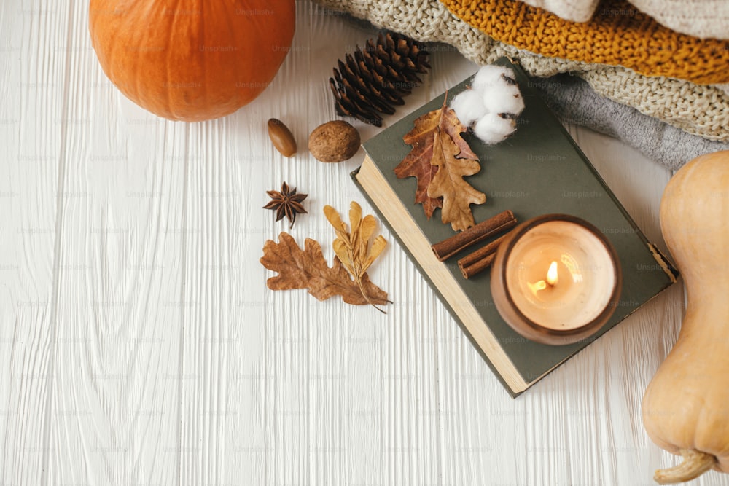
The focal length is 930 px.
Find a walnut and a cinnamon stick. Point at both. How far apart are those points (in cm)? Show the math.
Walnut: at (334, 141), depth ≈ 65.9 cm
Cinnamon stick: at (474, 234), depth ≈ 62.1 cm
Gap in the image plane ≈ 11.6 cm
Depth gap = 65.9 - 62.1 = 3.8 cm
Distance = √(gap in the image plane² + depth gap²) = √(11.6² + 3.8²) = 12.2 cm
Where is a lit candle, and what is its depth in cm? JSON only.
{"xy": [555, 278], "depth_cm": 59.9}
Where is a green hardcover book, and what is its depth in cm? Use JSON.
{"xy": [518, 190], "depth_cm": 62.9}
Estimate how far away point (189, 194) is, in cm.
67.8
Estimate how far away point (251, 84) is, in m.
0.639
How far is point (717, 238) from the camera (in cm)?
59.1
